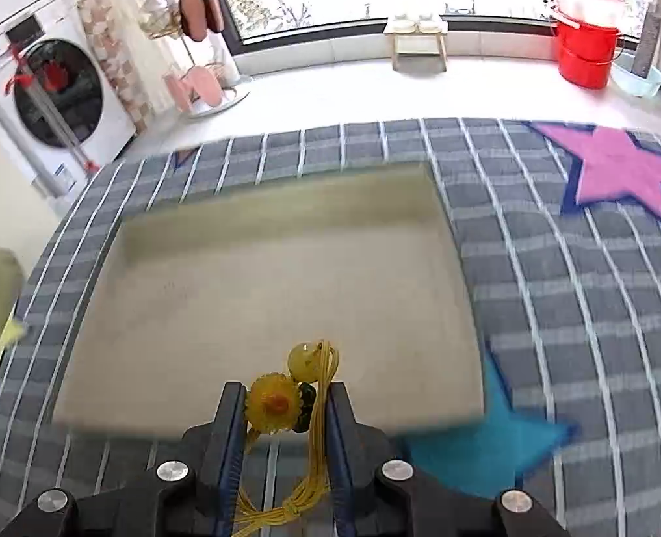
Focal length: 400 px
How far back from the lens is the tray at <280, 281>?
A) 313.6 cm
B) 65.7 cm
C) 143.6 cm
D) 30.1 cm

D

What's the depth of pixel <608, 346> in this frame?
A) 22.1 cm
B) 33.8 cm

A

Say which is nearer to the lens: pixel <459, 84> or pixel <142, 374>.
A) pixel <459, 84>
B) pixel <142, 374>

B

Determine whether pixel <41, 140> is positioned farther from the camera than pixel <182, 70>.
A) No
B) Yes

A

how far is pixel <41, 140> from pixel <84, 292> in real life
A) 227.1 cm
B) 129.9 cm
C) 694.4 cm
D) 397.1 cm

B

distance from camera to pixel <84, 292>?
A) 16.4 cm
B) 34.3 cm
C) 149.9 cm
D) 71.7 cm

B

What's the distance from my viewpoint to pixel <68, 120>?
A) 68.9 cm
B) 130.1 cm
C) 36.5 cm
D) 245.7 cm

B

